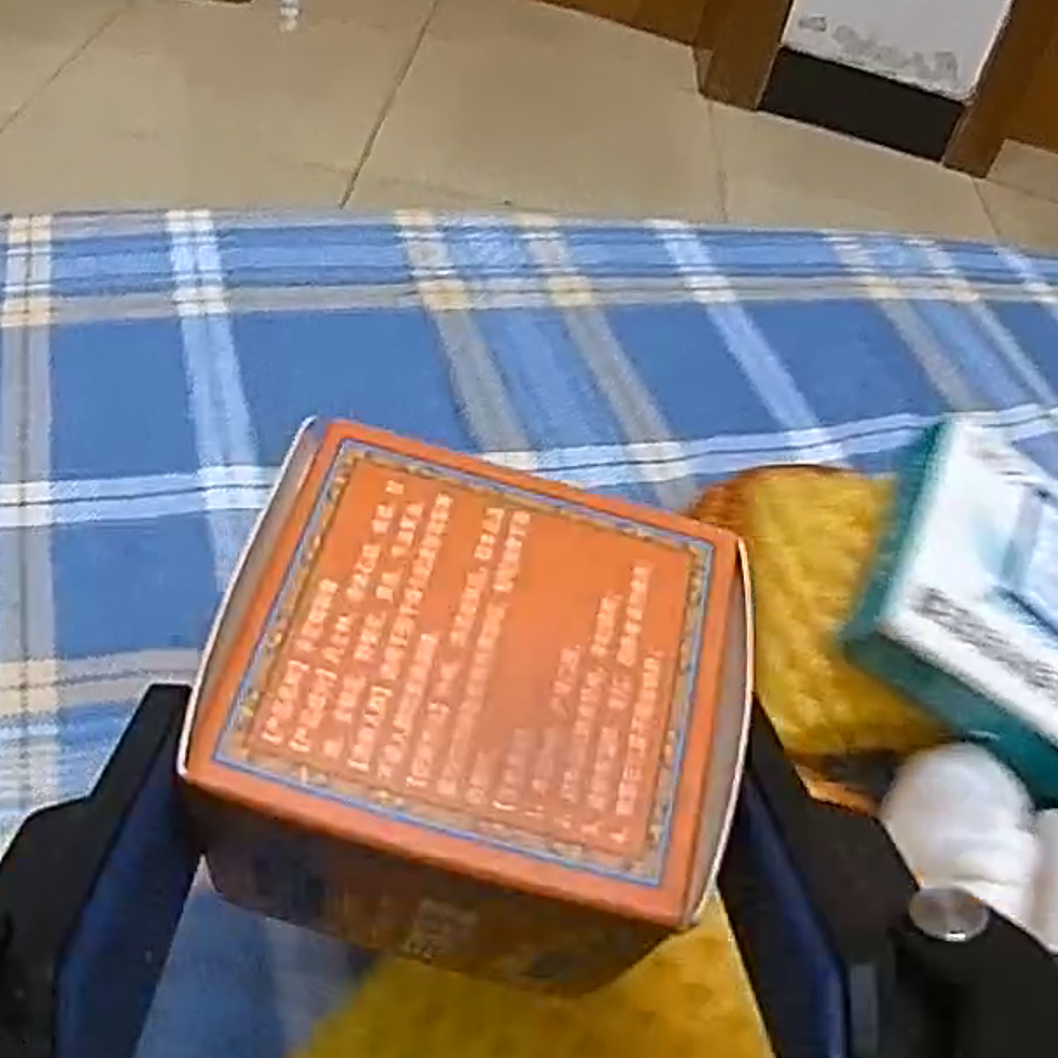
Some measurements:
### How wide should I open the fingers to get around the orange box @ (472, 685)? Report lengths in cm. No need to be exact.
5

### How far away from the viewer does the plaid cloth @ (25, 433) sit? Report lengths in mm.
240

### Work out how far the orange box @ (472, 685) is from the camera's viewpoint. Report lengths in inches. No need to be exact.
4

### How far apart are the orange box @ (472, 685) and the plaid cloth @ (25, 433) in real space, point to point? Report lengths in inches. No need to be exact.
7

